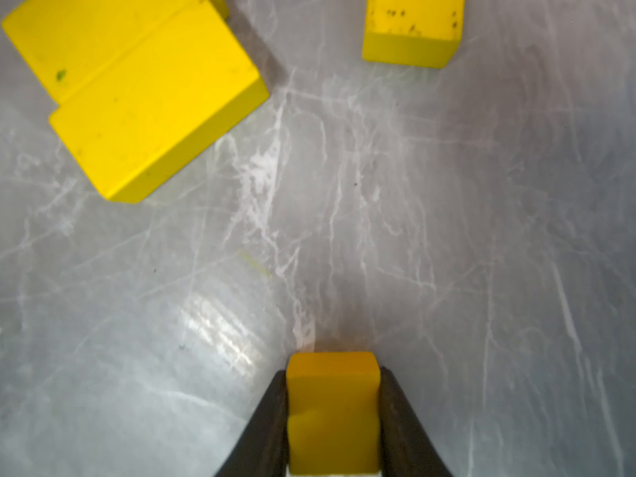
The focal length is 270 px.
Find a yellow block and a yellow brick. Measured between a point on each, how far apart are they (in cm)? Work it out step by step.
Yellow block: at (414, 28), depth ≈ 8.4 cm
Yellow brick: at (182, 86), depth ≈ 8.5 cm
Difference across the image ≈ 7.5 cm
Depth difference = 8.5 - 8.4 = 0.1 cm
Straight-line distance = sqrt(difference across the image^2 + depth difference^2) = sqrt(7.5^2 + 0.1^2) = 7.5 cm
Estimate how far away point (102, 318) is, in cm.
9.9
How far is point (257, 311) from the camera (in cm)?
10.1
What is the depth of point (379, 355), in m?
0.100
